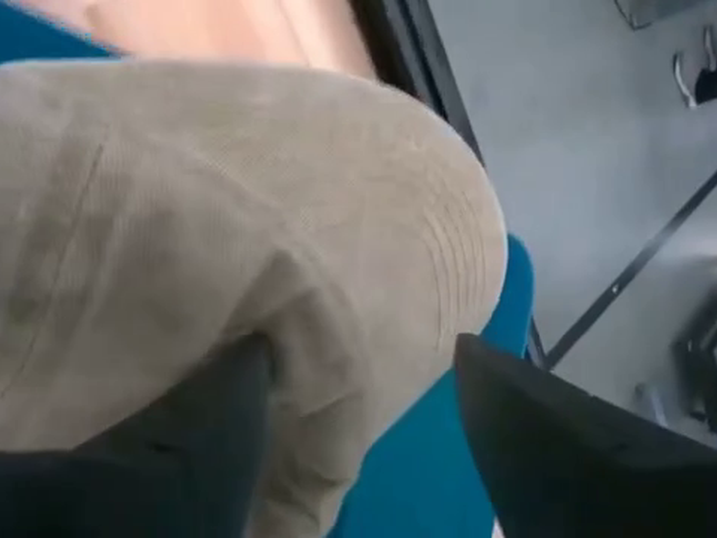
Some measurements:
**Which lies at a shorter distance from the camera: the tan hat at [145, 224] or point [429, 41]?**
tan hat at [145, 224]

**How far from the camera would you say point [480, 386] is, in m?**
0.093

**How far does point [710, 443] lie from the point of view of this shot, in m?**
2.722

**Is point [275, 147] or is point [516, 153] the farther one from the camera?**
point [516, 153]

